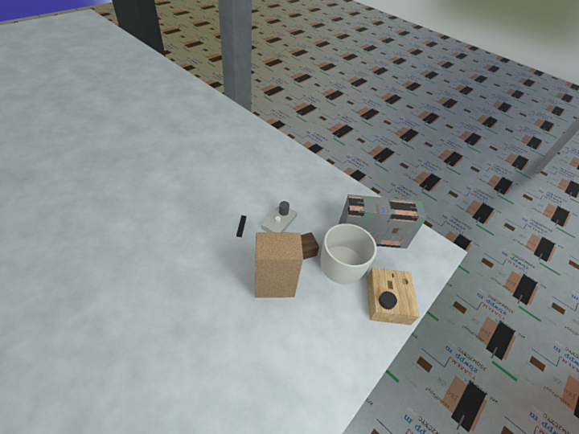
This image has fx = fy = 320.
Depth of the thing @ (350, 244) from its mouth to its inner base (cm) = 7.3 centimeters
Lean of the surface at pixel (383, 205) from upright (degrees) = 90°
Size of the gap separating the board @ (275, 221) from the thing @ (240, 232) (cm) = 4.0 centimeters
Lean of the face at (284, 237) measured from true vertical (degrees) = 90°
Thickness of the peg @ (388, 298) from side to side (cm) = 3.2 centimeters
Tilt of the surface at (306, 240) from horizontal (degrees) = 0°
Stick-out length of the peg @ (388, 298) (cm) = 1.2 centimeters
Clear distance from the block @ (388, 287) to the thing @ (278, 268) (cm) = 15.4 centimeters
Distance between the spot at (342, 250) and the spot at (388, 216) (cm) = 12.9 centimeters
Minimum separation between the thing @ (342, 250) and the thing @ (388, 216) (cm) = 0.6 centimeters
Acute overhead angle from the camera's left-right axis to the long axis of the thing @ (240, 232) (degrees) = 84°
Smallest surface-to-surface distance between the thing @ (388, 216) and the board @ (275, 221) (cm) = 10.3 centimeters
